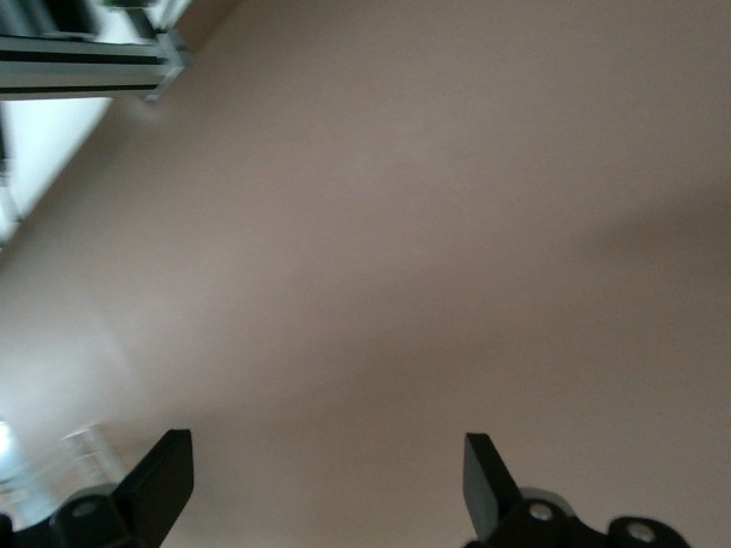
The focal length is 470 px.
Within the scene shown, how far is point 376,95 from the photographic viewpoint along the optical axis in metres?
0.41

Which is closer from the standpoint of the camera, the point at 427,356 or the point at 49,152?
the point at 427,356

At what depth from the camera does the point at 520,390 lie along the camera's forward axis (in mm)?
444

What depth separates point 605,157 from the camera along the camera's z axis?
13.49 inches

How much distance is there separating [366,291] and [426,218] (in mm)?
109

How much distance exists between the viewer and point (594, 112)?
0.34m

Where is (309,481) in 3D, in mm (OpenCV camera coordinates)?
(-80, 295, 656)

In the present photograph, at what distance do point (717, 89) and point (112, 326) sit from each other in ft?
2.74

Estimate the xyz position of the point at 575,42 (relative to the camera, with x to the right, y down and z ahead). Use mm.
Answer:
(149, -164, 327)

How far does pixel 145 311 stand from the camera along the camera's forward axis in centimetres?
70.8

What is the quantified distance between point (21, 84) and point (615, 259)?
0.51 meters

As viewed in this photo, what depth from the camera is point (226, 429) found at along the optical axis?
0.71 meters

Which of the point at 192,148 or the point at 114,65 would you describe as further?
the point at 192,148

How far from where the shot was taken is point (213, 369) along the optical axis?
674mm

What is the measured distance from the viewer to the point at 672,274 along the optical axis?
0.35m

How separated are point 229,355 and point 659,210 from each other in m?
0.53

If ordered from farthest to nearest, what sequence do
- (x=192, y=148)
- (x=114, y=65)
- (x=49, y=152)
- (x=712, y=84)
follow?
1. (x=49, y=152)
2. (x=192, y=148)
3. (x=114, y=65)
4. (x=712, y=84)

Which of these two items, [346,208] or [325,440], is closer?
[346,208]

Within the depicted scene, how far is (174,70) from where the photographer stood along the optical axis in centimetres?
50.2

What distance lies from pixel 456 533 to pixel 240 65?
0.58 m

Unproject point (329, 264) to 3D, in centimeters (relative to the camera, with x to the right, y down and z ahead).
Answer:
(-3.9, -1.0, 50.4)

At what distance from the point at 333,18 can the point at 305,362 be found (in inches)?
14.88

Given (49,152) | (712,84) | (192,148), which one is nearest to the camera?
(712,84)
